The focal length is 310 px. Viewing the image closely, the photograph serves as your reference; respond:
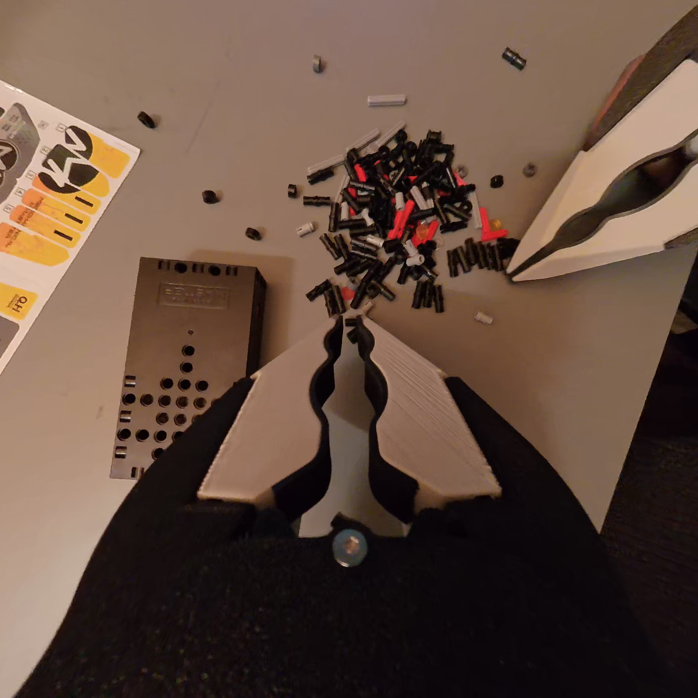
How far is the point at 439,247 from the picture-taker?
18.8cm

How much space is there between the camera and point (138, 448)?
143 mm

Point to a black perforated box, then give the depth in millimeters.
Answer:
(192, 340), 149 millimeters

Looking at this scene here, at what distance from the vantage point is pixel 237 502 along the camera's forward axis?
0.207ft

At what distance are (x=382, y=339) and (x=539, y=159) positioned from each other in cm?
18.3

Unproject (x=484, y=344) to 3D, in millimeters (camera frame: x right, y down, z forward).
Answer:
(81, -2, 183)

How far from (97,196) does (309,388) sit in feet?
0.61

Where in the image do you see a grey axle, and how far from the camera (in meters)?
(385, 99), 0.193 meters

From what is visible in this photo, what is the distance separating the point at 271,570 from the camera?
0.160 feet

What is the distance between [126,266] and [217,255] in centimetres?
4.9

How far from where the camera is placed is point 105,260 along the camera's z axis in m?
0.17

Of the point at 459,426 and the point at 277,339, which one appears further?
the point at 277,339

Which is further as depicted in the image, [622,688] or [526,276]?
[526,276]

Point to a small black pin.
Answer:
[352,326]

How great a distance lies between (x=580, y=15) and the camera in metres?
0.21

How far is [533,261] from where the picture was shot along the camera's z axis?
174 millimetres

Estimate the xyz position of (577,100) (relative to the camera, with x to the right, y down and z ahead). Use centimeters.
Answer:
(15.2, -16.5, 20.4)

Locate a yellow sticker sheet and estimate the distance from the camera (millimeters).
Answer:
[44,189], 177 millimeters

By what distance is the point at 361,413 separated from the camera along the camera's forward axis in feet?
0.57

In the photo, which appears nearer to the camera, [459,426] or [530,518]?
[530,518]

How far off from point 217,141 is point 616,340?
0.27 metres
